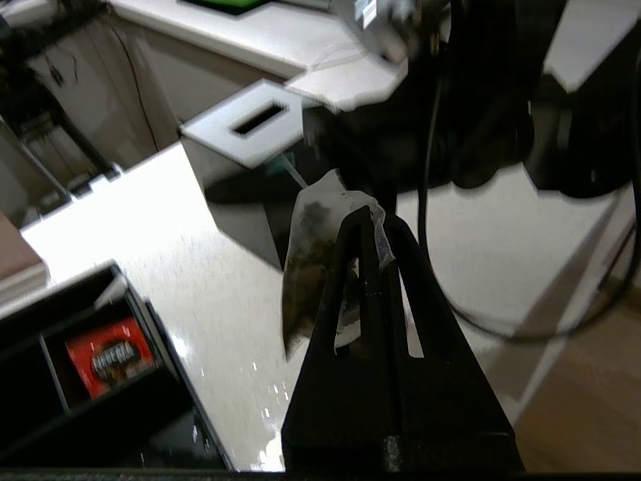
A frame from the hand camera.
The surface at (602,346) to the surface at (372,91), how far (cm)? Return JSON. -> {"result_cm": 110.5}
Depth reading at the surface at (317,82) (cm)? Return JSON. -> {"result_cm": 82.5}
So how far away from us is the surface at (372,91) in this picture (cm)? Return JSON. -> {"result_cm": 78.2}
